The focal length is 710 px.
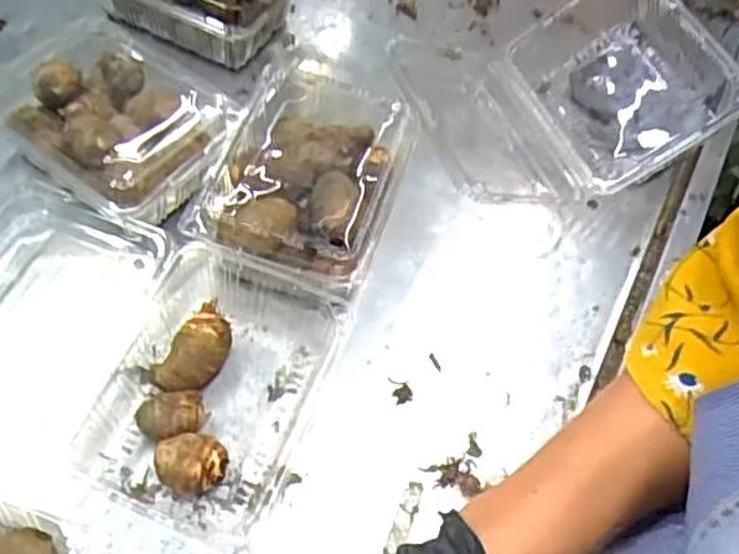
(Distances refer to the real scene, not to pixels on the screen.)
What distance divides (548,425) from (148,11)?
48.6cm

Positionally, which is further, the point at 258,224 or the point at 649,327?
the point at 258,224

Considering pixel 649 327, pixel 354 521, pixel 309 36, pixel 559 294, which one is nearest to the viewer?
pixel 649 327

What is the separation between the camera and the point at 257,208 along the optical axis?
1.596 feet

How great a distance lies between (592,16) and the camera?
635mm

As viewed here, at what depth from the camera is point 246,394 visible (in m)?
0.48

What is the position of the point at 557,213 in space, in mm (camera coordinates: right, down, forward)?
(150, -51, 584)

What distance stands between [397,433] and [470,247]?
172 millimetres

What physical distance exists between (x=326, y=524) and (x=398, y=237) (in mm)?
232

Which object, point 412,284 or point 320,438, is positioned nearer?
point 320,438

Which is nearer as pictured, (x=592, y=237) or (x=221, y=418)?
(x=221, y=418)

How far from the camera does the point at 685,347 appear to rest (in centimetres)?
35.7

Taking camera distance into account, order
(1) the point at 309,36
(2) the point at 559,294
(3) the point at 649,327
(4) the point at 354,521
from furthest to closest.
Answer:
(1) the point at 309,36, (2) the point at 559,294, (4) the point at 354,521, (3) the point at 649,327

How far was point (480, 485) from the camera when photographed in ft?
1.54

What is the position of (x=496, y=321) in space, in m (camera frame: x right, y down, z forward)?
(0.094, 0.033, 0.538)

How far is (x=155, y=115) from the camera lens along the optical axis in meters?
0.55

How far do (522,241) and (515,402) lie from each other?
0.467 feet

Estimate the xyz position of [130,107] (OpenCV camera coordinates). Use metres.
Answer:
(-0.193, -0.138, 0.567)

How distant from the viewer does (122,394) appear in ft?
1.49

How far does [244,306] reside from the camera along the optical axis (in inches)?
19.98

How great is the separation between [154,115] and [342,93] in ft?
0.48

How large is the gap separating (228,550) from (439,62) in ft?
1.43

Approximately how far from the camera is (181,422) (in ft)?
1.45
